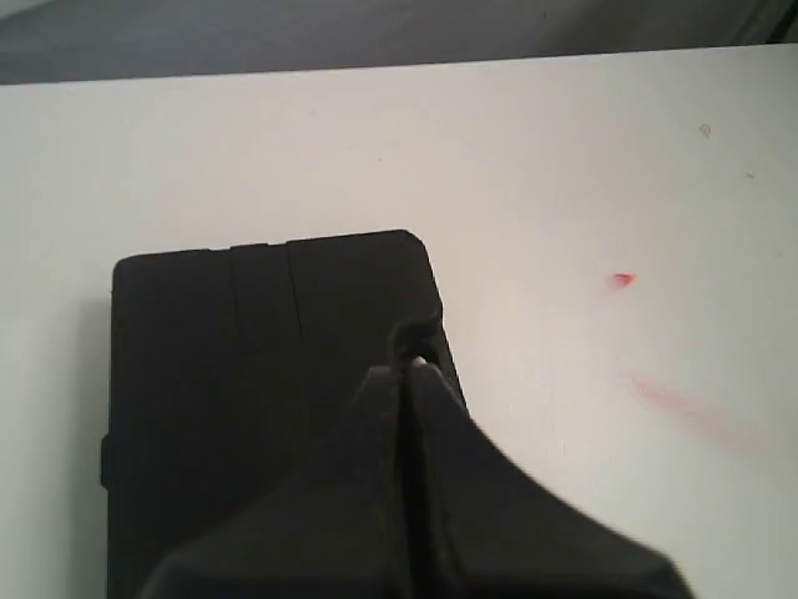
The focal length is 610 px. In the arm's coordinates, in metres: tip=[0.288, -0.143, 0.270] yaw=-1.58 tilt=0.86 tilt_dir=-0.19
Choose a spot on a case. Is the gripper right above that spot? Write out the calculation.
Case: pixel (226, 376)
Where the gripper would land: (298, 546)
Offset right in the image ≈ -0.053 m
Offset up in the image ≈ 0.088 m
Image right, in the arm's axes = (cos(yaw), sin(yaw)) = (cos(-1.58), sin(-1.58)) = (-0.009, -1.000)
Image up, in the arm's axes = (-sin(yaw), cos(yaw)) = (1.000, -0.009)
Move = offset right × image right + offset up × image up = -0.053 × (-0.009, -1.000) + 0.088 × (1.000, -0.009) = (0.088, 0.052) m
Target = tip + move = (0.288, -0.143) + (0.088, 0.052) = (0.376, -0.091) m
Length of the move = √(0.088² + 0.052²) = 0.102 m
Lined up (within 0.02 m)? 0.102 ≥ 0.02, so no
